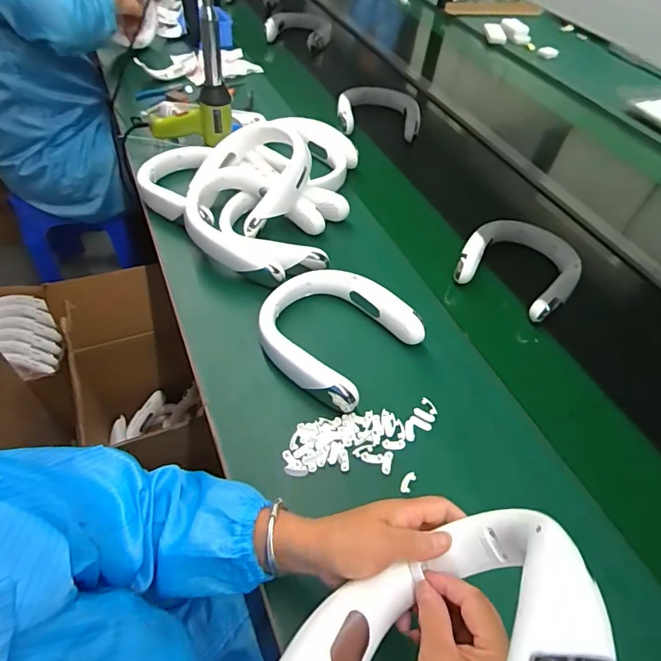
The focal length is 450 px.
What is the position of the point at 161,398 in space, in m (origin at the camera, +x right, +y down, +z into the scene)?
(-0.471, 0.189, 1.244)

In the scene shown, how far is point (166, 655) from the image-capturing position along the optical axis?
33.2 centimetres

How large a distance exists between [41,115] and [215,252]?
2.295 feet

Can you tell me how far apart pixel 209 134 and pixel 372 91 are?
1.868ft

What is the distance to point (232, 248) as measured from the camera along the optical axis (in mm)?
694

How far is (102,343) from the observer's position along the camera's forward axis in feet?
3.486

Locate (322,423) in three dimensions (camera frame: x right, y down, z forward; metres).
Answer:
(-0.010, 0.120, 0.579)

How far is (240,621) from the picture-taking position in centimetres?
53.0

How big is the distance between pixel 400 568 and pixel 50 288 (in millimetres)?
891

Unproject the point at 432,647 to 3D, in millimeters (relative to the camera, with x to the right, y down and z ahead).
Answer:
(72, 222, 314)

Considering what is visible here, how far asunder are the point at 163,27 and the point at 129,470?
4.758 ft

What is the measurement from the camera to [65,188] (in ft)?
3.703

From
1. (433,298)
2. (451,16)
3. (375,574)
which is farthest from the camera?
(451,16)

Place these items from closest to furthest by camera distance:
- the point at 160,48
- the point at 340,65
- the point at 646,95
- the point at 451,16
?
1. the point at 160,48
2. the point at 646,95
3. the point at 451,16
4. the point at 340,65

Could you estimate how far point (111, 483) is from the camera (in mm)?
408

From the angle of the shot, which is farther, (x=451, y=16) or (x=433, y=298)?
(x=451, y=16)

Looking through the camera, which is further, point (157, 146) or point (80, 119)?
point (80, 119)

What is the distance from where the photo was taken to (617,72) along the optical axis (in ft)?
5.198

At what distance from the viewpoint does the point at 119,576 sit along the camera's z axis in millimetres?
366

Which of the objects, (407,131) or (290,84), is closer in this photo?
(407,131)

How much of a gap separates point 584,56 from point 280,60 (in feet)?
3.743

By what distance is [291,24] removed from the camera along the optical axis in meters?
1.575

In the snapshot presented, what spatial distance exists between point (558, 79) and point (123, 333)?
1.723m
